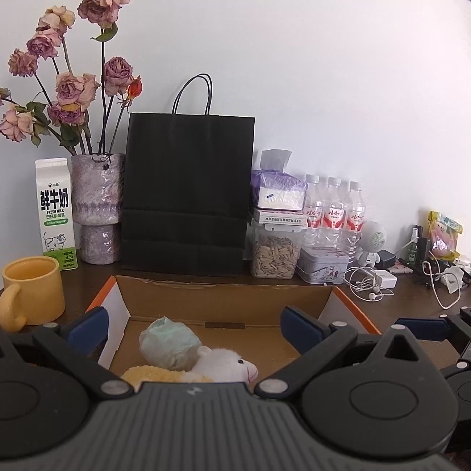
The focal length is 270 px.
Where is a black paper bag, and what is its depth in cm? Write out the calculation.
Position in the image: (187, 167)
Opposite edges: (125, 169), (250, 177)
Span in pixels = √((250 - 125)² + (177 - 169)²) = 125 px
Real span ≈ 24.7 cm
Distance = focal length · real span / span in pixels = 270 · 24.7 / 125 = 53.4 cm
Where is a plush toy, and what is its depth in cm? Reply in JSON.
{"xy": [217, 365], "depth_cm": 23.8}
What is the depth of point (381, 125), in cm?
55.4
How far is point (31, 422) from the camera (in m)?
0.04
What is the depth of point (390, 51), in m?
0.48
